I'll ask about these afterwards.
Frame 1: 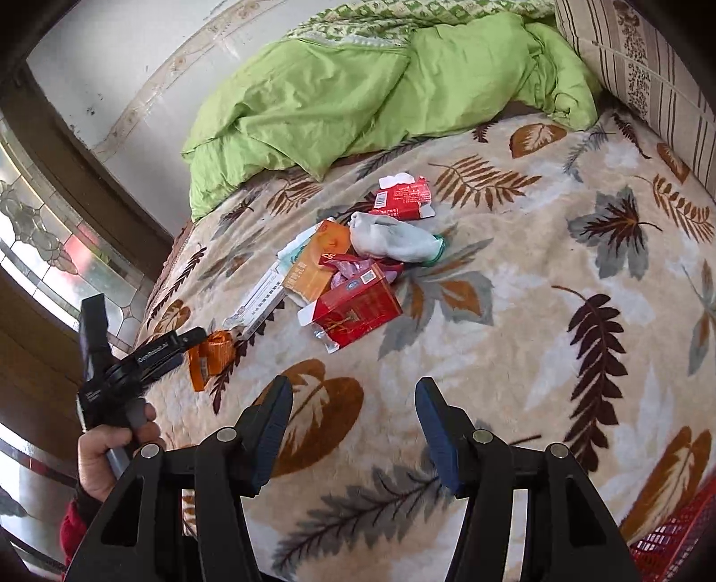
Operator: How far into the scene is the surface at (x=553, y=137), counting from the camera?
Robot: About 12.5 inches
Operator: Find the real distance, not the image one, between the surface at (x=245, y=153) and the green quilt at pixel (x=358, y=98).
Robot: About 10.3 inches
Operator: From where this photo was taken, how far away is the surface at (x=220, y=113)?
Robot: About 17.7 inches
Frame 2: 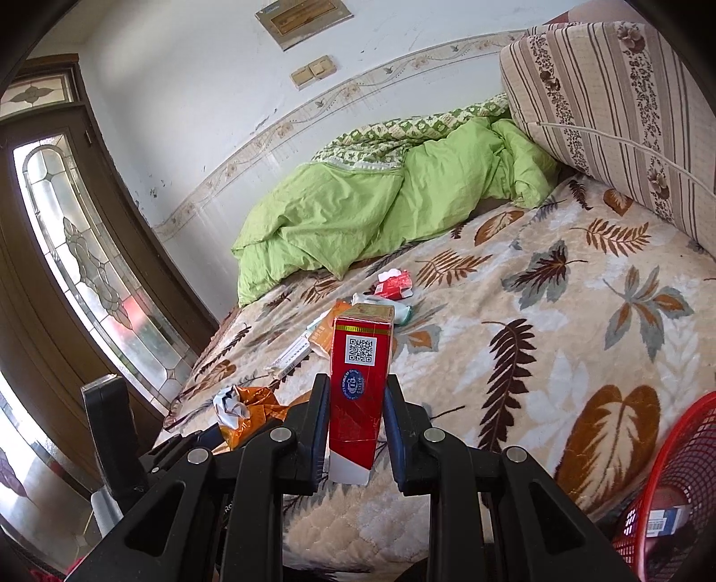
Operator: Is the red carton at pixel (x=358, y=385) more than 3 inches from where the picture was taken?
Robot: Yep
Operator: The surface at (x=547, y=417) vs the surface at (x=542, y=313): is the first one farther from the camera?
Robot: Nope
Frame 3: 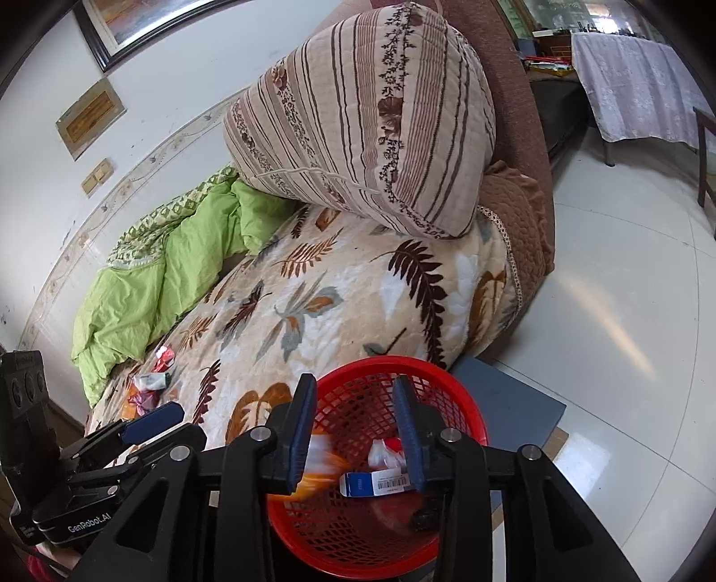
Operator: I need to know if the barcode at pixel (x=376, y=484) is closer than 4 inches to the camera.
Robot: Nope
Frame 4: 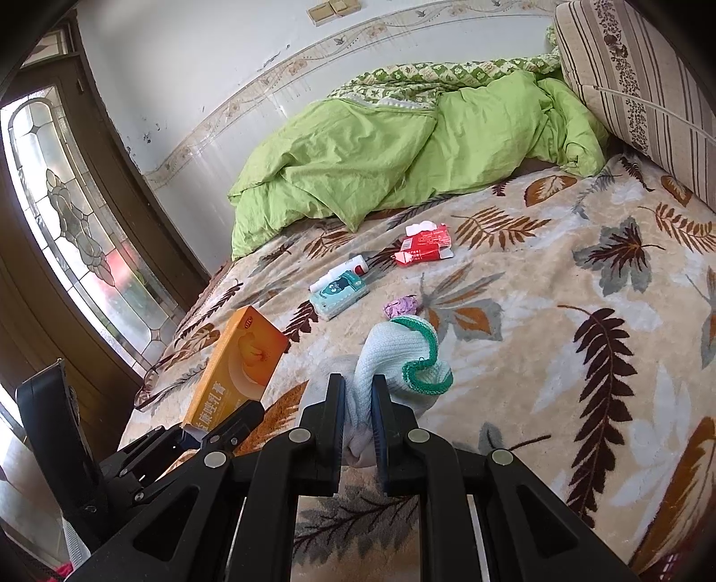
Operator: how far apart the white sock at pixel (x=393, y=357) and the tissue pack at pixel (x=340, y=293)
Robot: About 10.4 inches
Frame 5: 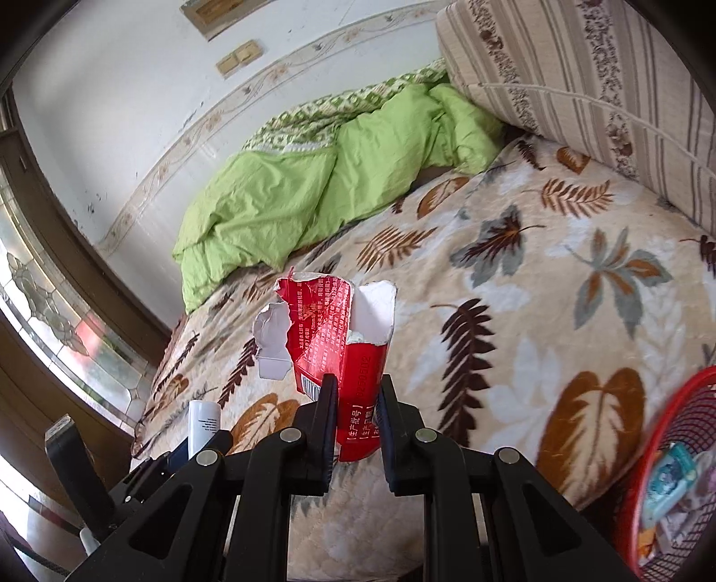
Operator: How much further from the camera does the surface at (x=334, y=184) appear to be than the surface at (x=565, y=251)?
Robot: About 15.4 inches
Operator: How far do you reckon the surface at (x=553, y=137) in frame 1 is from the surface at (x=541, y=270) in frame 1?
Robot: About 13.0 inches
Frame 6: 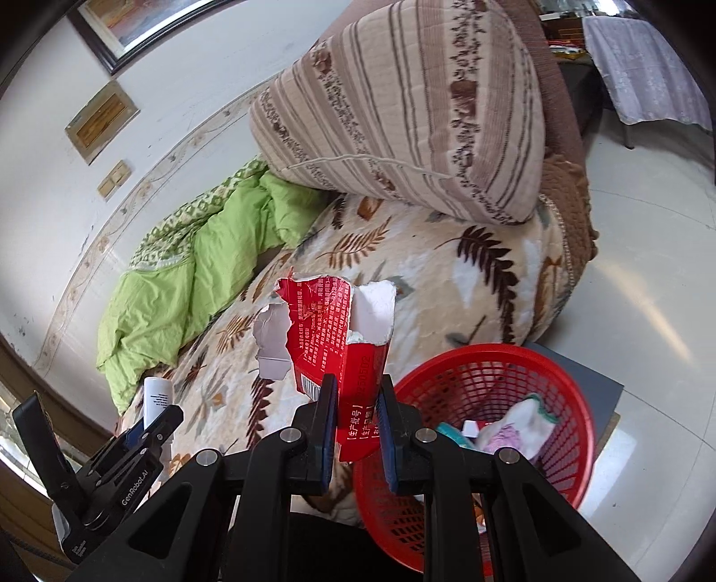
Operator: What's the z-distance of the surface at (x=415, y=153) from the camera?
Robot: About 12.1 inches
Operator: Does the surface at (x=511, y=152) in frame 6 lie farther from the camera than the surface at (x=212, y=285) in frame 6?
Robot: Nope
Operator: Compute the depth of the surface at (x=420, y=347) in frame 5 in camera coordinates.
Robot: About 11.6 inches
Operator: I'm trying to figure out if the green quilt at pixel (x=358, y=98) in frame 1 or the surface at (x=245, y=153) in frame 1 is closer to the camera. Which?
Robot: The green quilt at pixel (x=358, y=98) in frame 1
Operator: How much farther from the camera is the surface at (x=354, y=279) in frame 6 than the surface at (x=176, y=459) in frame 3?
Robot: 15.7 inches
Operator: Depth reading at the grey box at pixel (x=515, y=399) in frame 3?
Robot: About 12.7 inches
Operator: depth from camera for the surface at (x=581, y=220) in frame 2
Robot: About 15.0 inches
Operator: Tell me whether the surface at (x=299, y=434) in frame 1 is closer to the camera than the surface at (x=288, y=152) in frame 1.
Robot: Yep
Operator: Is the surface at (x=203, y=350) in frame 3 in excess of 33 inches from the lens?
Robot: Nope
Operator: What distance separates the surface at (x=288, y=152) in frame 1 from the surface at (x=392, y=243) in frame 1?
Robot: About 13.6 inches
